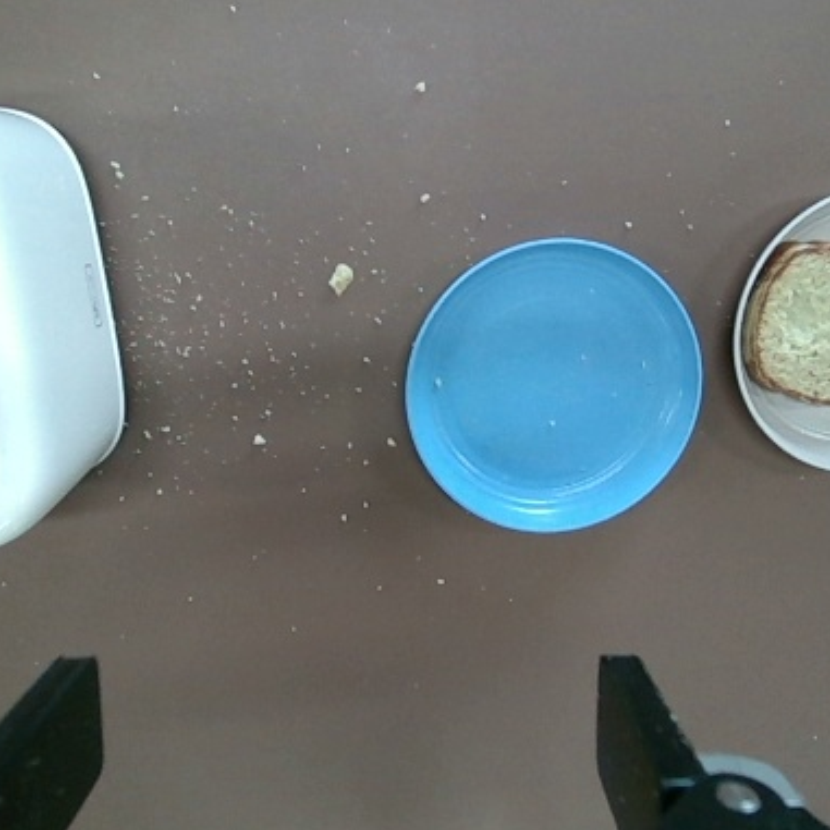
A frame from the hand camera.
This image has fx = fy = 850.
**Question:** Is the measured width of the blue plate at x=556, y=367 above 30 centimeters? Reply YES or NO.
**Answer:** NO

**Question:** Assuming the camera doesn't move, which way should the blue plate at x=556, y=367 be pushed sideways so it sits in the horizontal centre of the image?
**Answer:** left

